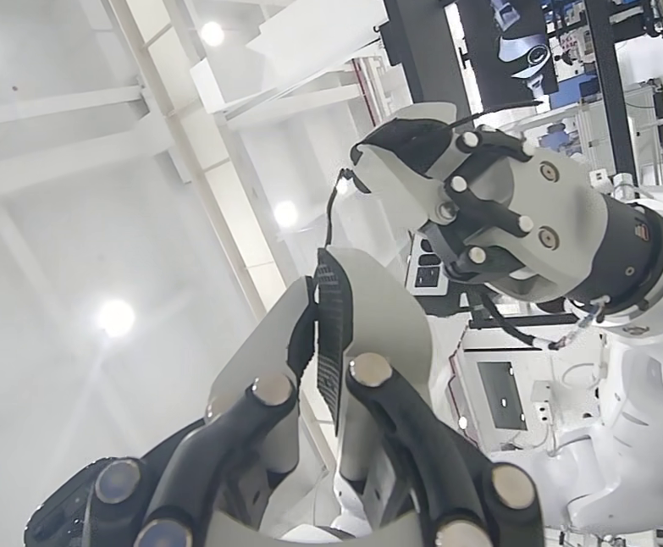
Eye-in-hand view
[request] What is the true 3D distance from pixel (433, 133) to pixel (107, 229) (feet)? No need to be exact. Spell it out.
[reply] ten feet
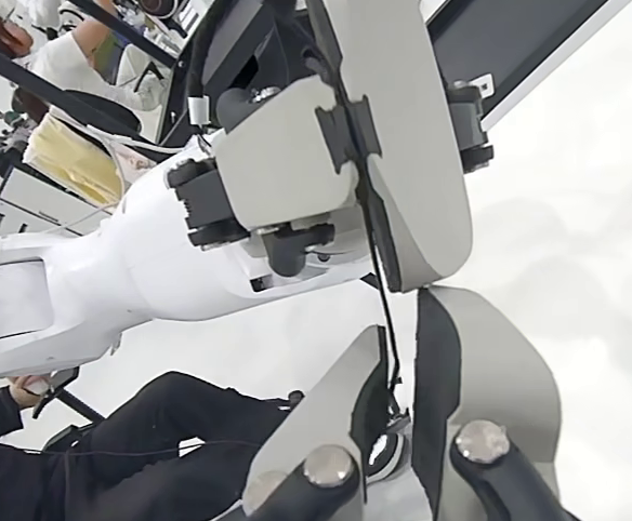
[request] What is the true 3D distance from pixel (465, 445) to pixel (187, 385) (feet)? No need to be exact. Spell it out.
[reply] four feet
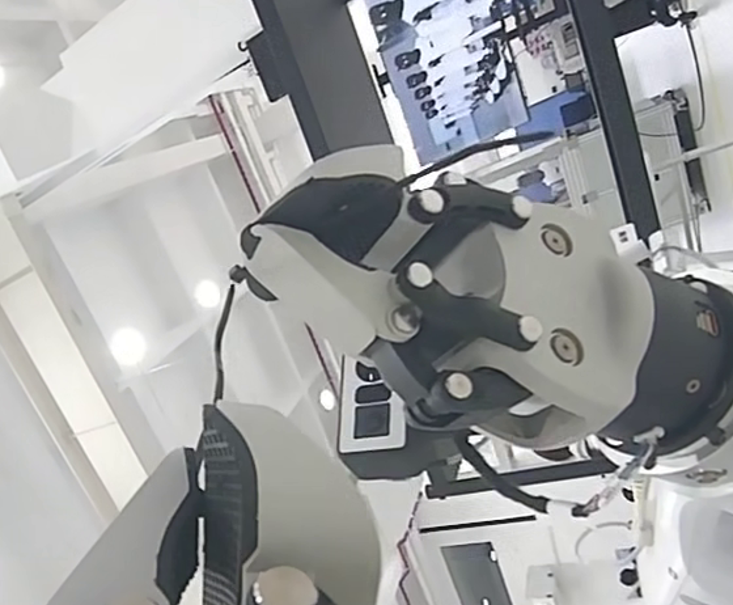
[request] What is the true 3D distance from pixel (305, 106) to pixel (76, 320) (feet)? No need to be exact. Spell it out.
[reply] nine feet
